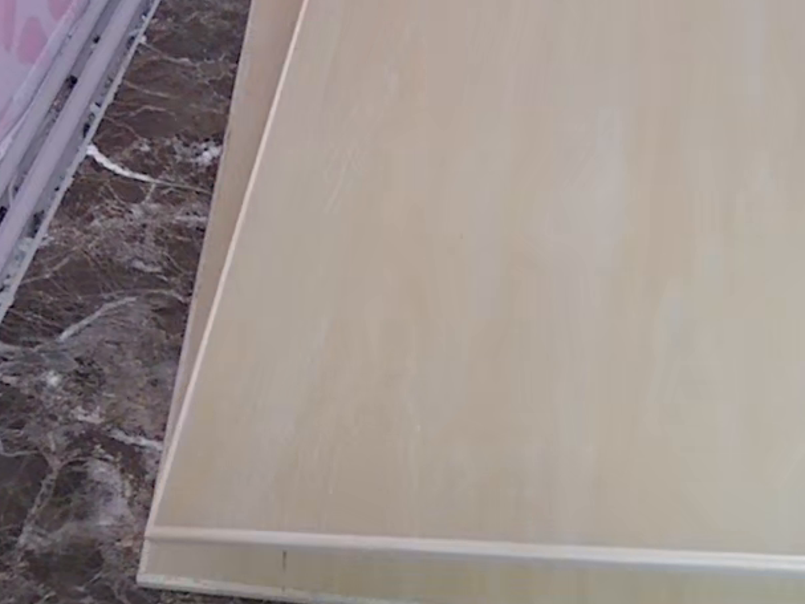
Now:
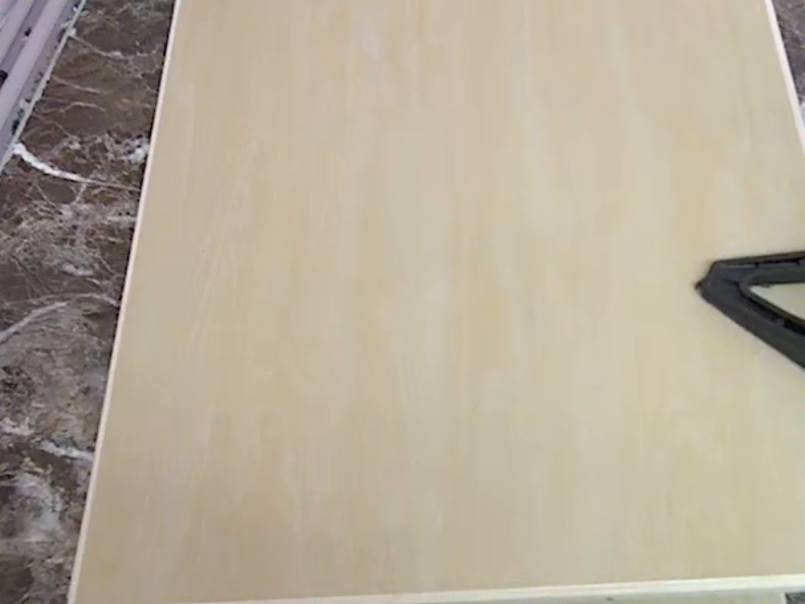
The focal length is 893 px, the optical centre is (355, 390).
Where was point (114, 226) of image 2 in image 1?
[182, 225]
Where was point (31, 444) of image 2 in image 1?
[101, 431]
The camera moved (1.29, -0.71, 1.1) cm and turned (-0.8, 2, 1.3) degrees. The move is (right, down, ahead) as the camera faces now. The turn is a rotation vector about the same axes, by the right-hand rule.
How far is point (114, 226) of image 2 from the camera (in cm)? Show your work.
Same point in image 1: (182, 225)
Lens distortion: small, but non-square pixels can throw off triangulation
Depth by eye ≈ 44.6 cm
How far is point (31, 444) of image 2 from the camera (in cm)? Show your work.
Same point in image 1: (101, 431)
Lens distortion: small
Without the rotation = (101, 431) rotated by (0.8, -2, -1.3) degrees = (68, 425)
Shift in x = 68 - 31 = 37 px
Pixels from centre = 68 - 355 = -287 px
Depth = (focal length · move right - pixels from centre · move ahead) / shift = (893 · 1.29 - (-287) · 1.1) / 37 = (1151.97 - (-315.7)) / 37 = 1467.67 / 37 = 39.7 cm
